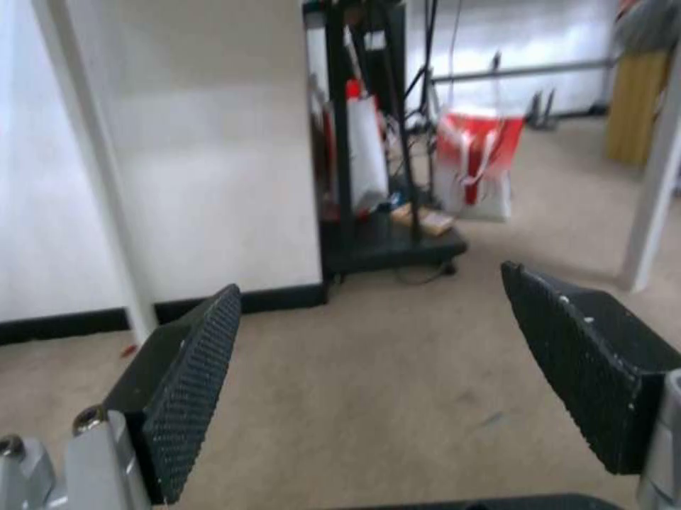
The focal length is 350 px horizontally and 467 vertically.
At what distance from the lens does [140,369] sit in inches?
3.32

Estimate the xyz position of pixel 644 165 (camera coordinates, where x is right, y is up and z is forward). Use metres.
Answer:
(1.538, 0.373, 1.739)

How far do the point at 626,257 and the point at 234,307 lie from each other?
1.10 m

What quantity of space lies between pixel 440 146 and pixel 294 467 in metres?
1.06

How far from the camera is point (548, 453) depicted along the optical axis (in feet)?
1.78

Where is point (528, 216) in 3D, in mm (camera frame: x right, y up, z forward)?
(726, 135, 1339)

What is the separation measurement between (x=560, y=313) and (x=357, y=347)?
0.71 meters

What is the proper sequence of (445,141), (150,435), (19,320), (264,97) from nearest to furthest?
(150,435), (264,97), (19,320), (445,141)

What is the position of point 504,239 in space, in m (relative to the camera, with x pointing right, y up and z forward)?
(0.563, 0.061, 1.190)

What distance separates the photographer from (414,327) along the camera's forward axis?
83.3 cm

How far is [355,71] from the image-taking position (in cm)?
257.6

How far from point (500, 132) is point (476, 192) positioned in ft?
0.58

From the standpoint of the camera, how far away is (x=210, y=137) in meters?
0.78

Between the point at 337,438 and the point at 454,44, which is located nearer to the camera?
the point at 337,438

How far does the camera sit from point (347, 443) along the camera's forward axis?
59.1cm

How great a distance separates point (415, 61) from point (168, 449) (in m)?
2.94

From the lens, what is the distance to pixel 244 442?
0.61m

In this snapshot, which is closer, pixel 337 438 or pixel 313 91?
pixel 337 438

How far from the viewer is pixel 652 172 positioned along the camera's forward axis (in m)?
0.81

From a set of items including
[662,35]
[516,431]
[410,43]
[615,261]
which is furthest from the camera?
[410,43]

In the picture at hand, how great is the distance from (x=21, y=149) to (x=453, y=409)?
1004 millimetres

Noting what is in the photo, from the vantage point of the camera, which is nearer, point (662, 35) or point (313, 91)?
point (313, 91)

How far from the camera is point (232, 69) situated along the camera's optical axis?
74.4 centimetres
